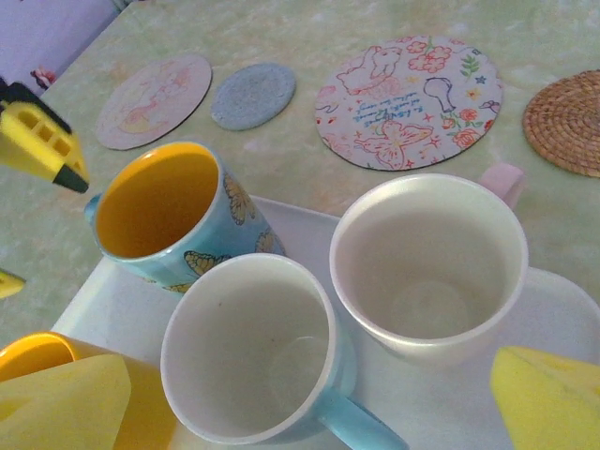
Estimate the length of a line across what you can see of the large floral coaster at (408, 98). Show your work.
Actual size ≈ 17.1 cm
Edges: (318, 128), (500, 78)
Size in the image = √((500 − 318)² + (128 − 78)²) = 189 px
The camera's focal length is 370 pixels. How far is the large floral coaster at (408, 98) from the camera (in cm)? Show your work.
Distance = focal length × actual size ÷ size in the image = 370 × 17.1 ÷ 189 = 33.5 cm
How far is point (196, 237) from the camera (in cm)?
18.8
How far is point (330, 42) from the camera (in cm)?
43.7
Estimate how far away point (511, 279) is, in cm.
14.7
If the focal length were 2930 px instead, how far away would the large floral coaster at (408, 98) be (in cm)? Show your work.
Distance = focal length × actual size ÷ size in the image = 2930 × 17.1 ÷ 189 = 265.1 cm
